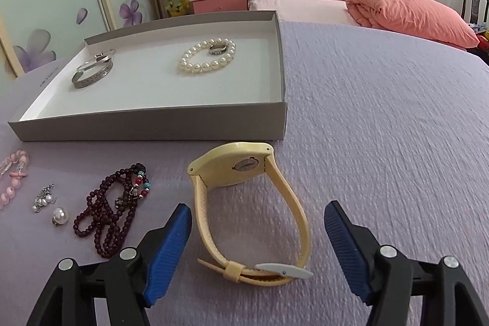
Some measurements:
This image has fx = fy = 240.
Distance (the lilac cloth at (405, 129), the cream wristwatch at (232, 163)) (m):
0.154
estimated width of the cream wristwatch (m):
0.052
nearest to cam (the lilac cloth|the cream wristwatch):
cream wristwatch
